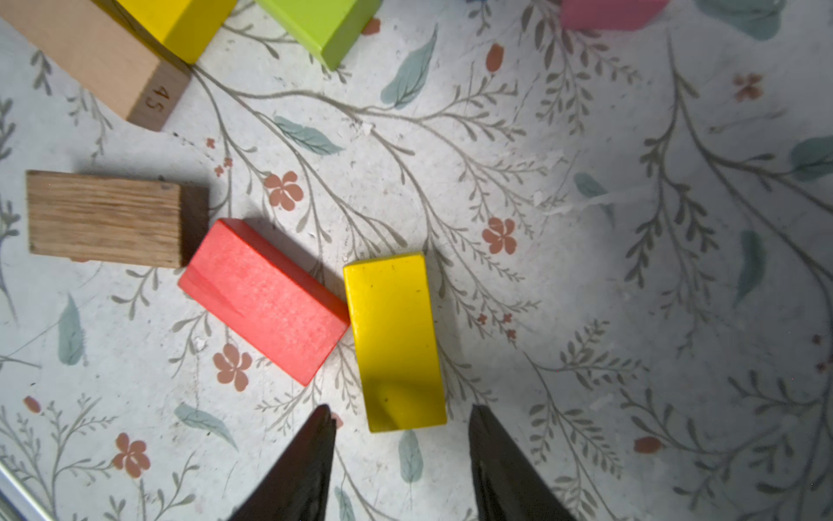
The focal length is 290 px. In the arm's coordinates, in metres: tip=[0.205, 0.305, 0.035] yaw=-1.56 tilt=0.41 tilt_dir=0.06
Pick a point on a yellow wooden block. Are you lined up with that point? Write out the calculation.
Yellow wooden block: at (394, 339)
Spot straight below the gripper: (406, 399)
Gap right in the picture ≈ -0.004 m
Gap up in the picture ≈ 0.021 m
Picture right, in the arm's axes = (cos(yaw), sin(yaw)) = (cos(-1.56), sin(-1.56)) = (0.011, -1.000)
Picture up, in the arm's axes = (-sin(yaw), cos(yaw)) = (1.000, 0.011)
Move = gap right × picture right + gap up × picture up = -0.004 × (0.011, -1.000) + 0.021 × (1.000, 0.011) = (0.021, 0.004) m
New position = tip + move = (0.205, 0.305) + (0.021, 0.004) = (0.226, 0.309) m
Length of the move = √(0.021² + 0.004²) = 0.021 m
Lined up (within 0.02 m)? 0.021 ≥ 0.02, so no
